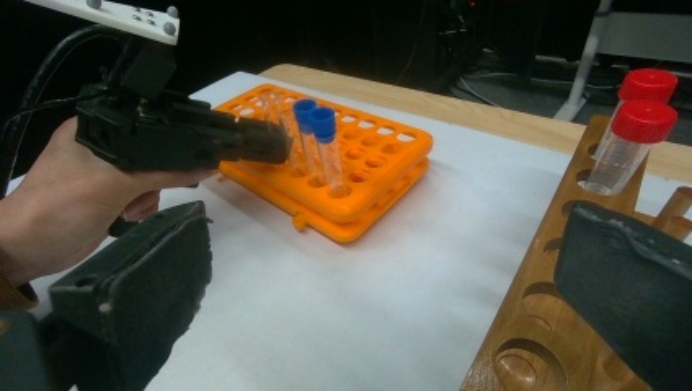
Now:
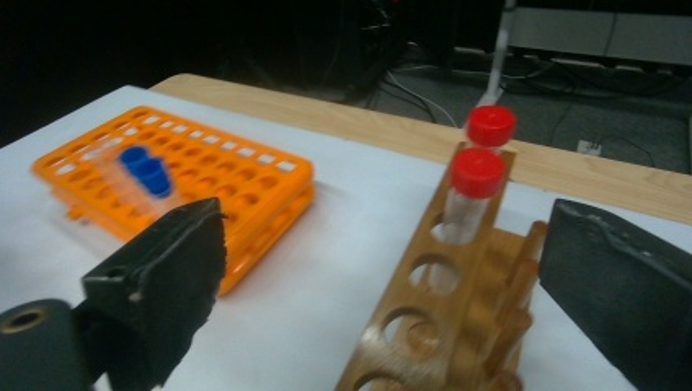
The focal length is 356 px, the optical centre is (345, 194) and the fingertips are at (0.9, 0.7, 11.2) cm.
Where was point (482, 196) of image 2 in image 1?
[647, 141]
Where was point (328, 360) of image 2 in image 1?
[451, 307]
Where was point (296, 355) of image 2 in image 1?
[420, 299]
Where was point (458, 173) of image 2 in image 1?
[625, 119]
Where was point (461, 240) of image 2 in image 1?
[611, 189]
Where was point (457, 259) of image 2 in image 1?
[607, 207]
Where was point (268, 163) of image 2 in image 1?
[388, 135]
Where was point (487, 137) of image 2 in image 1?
[647, 93]
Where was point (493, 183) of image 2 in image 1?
[661, 129]
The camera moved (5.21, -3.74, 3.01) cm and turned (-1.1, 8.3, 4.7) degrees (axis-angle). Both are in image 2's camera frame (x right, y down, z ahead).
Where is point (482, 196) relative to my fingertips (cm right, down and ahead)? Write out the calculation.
Same point in image 1: (647, 141)
Lens distortion: small
With the camera's turn undone = (647, 141) rotated by (1.1, -8.3, -4.7) degrees = (564, 119)
Shift in x = 564 − 482 = 82 px
Pixels from centre = 564 − 345 = 219 px
Depth = (focal length × move right − pixels from centre × move ahead) / shift = (356 × 5.21 − 219 × 3.01) / 82 = (1854.76 − 659.19) / 82 = 1195.57 / 82 = 14.6 cm
Right of the camera = (x − centre x) × depth / focal length = (482 − 345) × 14.6 / 356 = 5.6 cm
Down from the camera = (y − centre y) × depth / focal length = (196 − 194) × 14.6 / 356 = 0.1 cm
Offset = (right, down, depth) − fingertips = (5.6, 0.1, 14.6) − (0.9, 0.7, 11.2) = (4.7, -0.6, 3.4) cm
If I closed now, would that point be between the fingertips? no
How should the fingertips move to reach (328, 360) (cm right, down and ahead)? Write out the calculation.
Same point in image 1: (451, 307)
Lens distortion: small
With the camera's turn undone = (451, 307) rotated by (1.1, -8.3, -4.7) degrees = (405, 289)
Shift in x = 405 − 328 = 77 px
Pixels from centre = 405 − 345 = 60 px
Depth = (focal length × move right − pixels from centre × move ahead) / shift = (356 × 5.21 − 60 × 3.01) / 77 = (1854.76 − 180.6) / 77 = 1674.16 / 77 = 21.7 cm
Right of the camera = (x − centre x) × depth / focal length = (328 − 345) × 21.7 / 356 = -1.0 cm
Down from the camera = (y − centre y) × depth / focal length = (360 − 194) × 21.7 / 356 = 10.1 cm
Offset = (right, down, depth) − fingertips = (-1.0, 10.1, 21.7) − (0.9, 0.7, 11.2) = (-1.9, 9.4, 10.5) cm
If I closed now, would that point be between the fingertips? no
